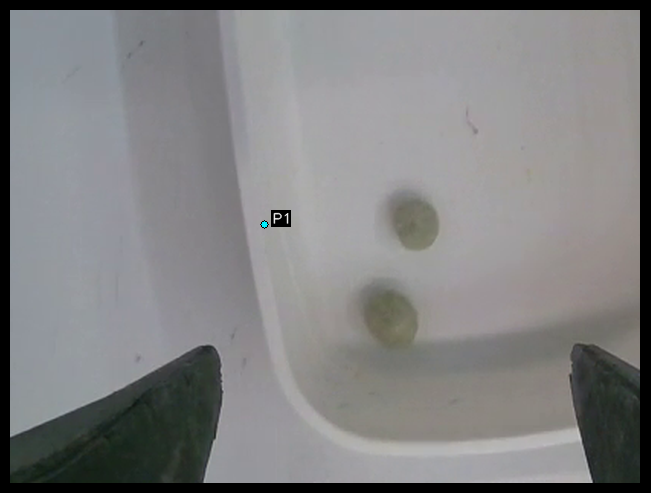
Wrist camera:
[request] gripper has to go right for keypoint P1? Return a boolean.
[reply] False
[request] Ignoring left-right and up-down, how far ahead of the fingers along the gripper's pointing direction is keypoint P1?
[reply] 0.134 m.
